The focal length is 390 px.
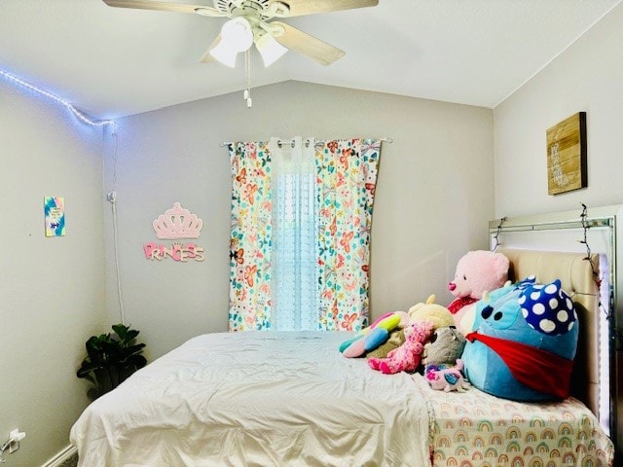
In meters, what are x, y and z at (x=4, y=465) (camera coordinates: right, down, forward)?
(-1.69, 1.28, 2.17)

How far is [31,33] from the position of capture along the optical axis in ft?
6.14

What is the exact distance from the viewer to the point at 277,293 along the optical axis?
3.02m

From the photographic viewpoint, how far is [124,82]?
2.54 meters

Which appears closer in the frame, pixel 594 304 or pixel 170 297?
pixel 594 304

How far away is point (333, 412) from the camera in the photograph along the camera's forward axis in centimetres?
165

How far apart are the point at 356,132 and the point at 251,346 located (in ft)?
5.75

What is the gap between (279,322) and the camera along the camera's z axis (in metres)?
3.02

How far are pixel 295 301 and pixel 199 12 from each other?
2053 millimetres

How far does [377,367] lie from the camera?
203cm

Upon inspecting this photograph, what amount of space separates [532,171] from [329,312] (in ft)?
5.45

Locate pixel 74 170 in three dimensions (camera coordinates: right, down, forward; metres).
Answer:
(-1.70, -0.45, 2.82)

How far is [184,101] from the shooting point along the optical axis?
10.2ft

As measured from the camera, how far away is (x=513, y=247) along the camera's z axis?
2557 mm

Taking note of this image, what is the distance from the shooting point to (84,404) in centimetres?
292

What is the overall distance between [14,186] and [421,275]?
8.99ft

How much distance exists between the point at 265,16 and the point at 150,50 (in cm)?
95

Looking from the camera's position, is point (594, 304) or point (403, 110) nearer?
point (594, 304)

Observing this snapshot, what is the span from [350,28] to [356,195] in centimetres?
118

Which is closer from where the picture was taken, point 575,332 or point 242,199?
point 575,332

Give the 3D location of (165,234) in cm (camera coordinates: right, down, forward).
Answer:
(-115, 1, 312)
